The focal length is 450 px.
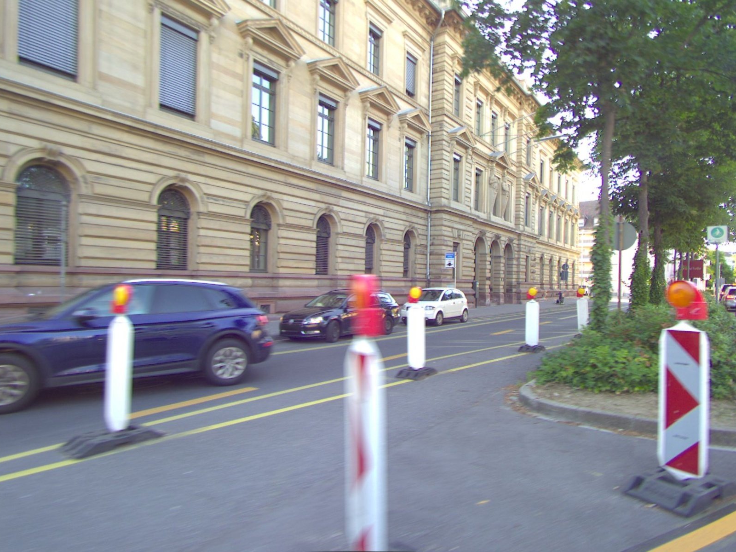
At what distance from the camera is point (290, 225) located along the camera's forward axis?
1767cm

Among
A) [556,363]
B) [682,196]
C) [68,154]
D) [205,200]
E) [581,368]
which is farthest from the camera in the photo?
[682,196]

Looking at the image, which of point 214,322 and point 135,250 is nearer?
point 214,322

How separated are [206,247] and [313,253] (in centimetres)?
570

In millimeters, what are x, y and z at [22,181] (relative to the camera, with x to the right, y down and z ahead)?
(-8407, -2220, 10972)

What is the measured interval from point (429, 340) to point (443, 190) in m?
16.5

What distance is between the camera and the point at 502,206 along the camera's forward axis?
36471mm

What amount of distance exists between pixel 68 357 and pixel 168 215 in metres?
9.05

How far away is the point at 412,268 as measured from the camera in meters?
25.6

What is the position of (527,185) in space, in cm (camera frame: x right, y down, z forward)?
(1380, -753, 3930)

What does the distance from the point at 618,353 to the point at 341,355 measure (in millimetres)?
5087

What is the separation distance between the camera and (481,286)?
32.1 m

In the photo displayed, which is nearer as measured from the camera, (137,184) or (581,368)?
(581,368)

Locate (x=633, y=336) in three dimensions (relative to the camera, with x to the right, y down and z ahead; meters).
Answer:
(4.21, 0.93, 7.20)

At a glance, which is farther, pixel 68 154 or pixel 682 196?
pixel 682 196

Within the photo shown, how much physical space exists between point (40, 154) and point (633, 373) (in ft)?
44.0

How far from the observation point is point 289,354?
918cm

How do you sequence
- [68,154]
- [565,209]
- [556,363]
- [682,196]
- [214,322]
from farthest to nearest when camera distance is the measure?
[565,209] → [682,196] → [68,154] → [214,322] → [556,363]

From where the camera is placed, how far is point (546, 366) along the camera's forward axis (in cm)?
667

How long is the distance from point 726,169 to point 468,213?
14.8 meters

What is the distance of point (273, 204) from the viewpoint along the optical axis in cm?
1711

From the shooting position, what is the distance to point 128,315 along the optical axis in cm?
631

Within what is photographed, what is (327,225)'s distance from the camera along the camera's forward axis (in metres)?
20.1
